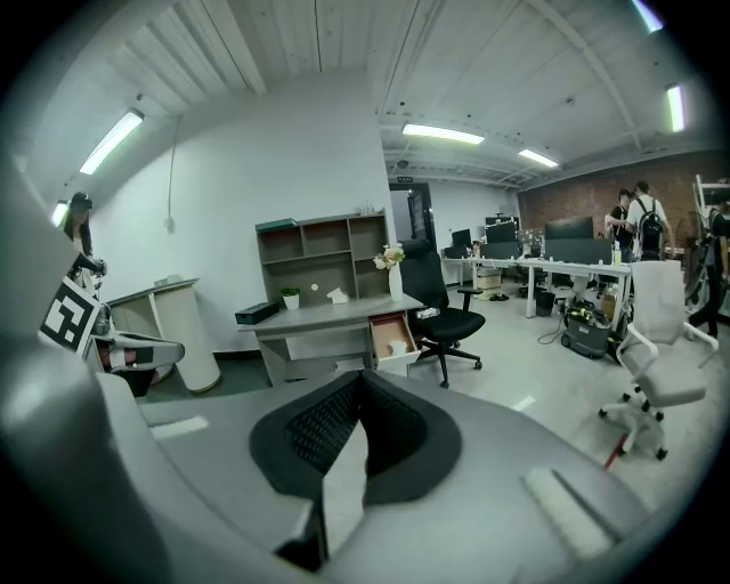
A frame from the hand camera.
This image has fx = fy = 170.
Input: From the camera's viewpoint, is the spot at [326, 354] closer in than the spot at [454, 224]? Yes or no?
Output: Yes.
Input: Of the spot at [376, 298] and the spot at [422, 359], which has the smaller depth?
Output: The spot at [376, 298].
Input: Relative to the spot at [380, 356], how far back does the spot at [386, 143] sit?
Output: 4.7 feet.
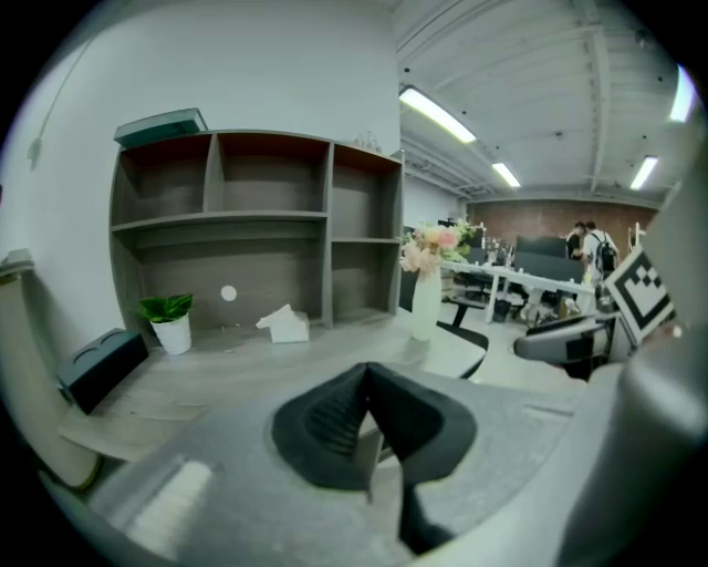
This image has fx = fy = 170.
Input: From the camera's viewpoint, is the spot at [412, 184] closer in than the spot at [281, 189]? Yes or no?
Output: No.
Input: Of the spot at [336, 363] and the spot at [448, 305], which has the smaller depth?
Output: The spot at [336, 363].
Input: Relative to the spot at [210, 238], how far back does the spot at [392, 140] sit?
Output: 0.6 feet.
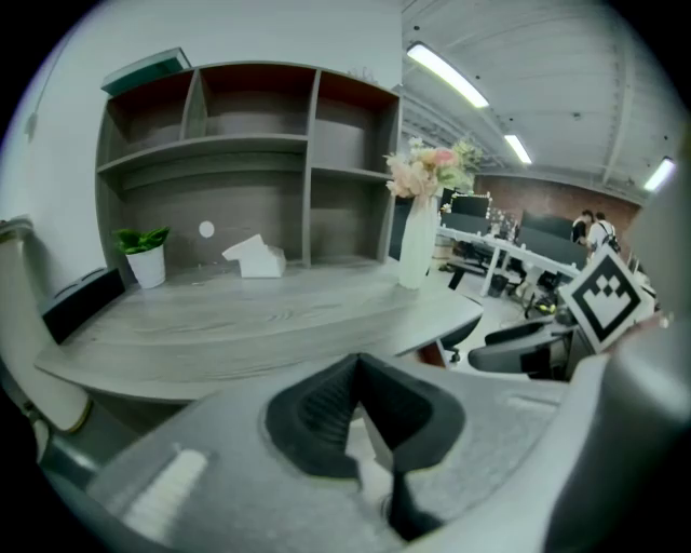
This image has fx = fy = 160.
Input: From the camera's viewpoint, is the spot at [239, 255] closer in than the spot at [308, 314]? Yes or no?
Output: No.
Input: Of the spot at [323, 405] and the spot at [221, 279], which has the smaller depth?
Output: The spot at [323, 405].
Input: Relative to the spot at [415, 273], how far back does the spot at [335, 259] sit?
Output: 0.6 feet.
